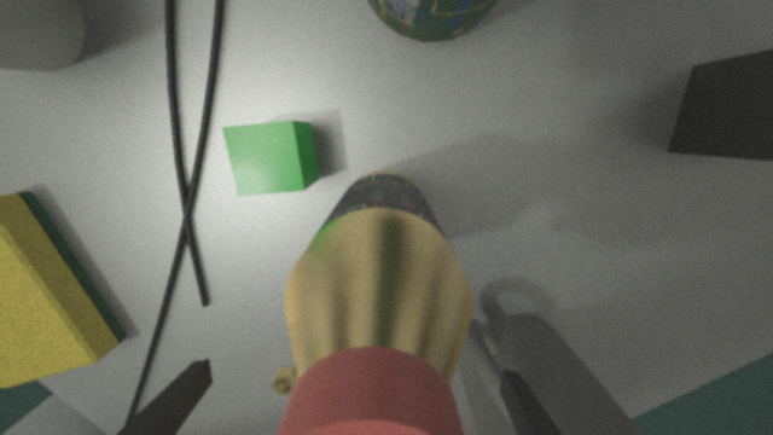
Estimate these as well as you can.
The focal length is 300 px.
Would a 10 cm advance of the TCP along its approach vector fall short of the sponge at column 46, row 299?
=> no
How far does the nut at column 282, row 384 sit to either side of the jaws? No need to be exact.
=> About 7 cm left, I think.
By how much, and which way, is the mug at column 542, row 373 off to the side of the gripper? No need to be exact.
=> It comes to 9 cm right.
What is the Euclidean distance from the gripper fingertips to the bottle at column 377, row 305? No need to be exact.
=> 4 cm, roughly.
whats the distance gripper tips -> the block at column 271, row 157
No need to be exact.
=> I'd put it at 10 cm.
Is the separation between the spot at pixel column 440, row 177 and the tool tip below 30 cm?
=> yes
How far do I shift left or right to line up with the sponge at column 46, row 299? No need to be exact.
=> Best guess: 19 cm left.
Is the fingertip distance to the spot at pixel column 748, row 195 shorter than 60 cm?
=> yes
